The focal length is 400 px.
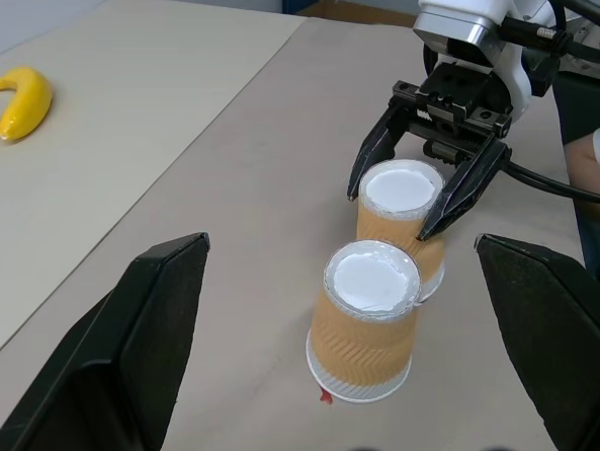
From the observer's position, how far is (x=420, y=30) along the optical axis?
0.215m

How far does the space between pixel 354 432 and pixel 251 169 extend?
0.265 meters

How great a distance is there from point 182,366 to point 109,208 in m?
0.331

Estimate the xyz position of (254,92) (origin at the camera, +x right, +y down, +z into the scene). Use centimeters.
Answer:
(-6.0, -17.5, 52.5)

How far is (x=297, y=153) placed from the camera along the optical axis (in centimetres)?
42.8

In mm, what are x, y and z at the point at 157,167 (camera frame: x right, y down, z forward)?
(-148, -60, 415)

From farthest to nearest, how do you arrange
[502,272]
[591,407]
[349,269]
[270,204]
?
[270,204], [349,269], [502,272], [591,407]

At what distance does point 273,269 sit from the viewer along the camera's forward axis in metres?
0.321

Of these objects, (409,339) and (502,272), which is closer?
(502,272)

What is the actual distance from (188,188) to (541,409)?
0.360m

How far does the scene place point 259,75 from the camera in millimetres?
557

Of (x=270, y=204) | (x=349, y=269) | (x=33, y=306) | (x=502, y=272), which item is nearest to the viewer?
(x=502, y=272)

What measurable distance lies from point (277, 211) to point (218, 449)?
19.9 cm

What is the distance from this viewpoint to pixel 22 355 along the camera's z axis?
27.3cm

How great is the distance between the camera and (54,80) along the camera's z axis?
552 millimetres

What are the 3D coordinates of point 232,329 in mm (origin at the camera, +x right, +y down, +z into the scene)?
(-48, 74, 285)

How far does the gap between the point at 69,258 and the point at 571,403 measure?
0.355 metres

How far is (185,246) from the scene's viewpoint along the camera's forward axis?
89mm

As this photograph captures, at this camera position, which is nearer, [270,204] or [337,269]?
[337,269]

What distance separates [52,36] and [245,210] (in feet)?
1.853

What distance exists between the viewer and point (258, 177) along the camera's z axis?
40.2 cm

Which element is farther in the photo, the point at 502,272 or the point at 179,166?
the point at 179,166

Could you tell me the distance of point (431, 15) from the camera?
20.8cm
